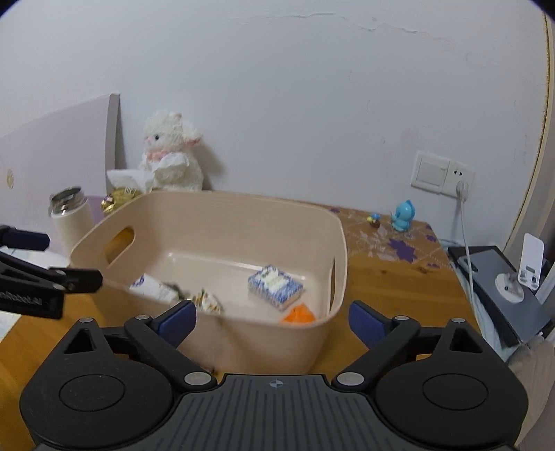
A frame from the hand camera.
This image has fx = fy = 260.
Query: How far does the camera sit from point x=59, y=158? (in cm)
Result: It's 59.5 centimetres away.
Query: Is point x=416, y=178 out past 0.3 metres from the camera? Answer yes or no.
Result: yes
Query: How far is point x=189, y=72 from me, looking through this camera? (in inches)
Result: Depth: 19.6 inches.
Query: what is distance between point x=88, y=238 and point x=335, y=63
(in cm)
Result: It comes to 54.6 centimetres.
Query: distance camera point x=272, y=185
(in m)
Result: 0.624 metres or so.
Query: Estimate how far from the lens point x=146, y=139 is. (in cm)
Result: Depth: 50.0 centimetres.
